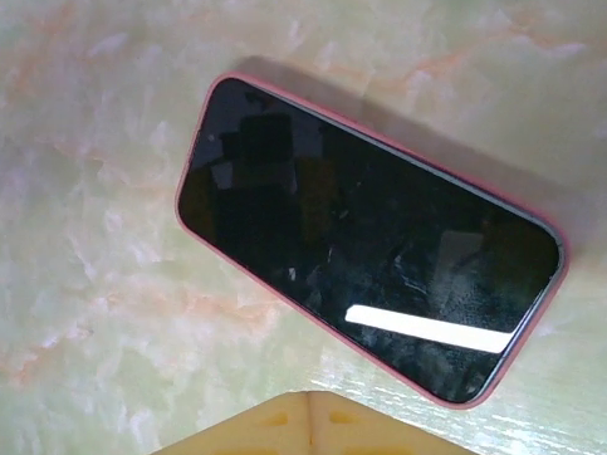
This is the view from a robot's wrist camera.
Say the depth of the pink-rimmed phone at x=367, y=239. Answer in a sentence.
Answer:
In this image, the depth of the pink-rimmed phone at x=367, y=239 is roughly 7.1 inches.
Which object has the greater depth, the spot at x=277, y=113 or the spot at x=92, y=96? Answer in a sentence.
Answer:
In terms of distance to the camera, between the spot at x=277, y=113 and the spot at x=92, y=96 the larger belongs to the spot at x=92, y=96.
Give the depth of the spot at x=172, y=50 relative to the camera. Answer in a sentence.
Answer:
In this image, the depth of the spot at x=172, y=50 is roughly 9.2 inches.
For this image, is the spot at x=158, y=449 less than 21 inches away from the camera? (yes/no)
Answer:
yes
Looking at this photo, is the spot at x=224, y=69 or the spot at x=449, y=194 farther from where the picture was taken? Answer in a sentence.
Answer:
Of the pair the spot at x=224, y=69 and the spot at x=449, y=194, the one farther out is the spot at x=224, y=69.
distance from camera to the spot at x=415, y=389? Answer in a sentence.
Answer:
The spot at x=415, y=389 has a depth from the camera of 6.9 inches.
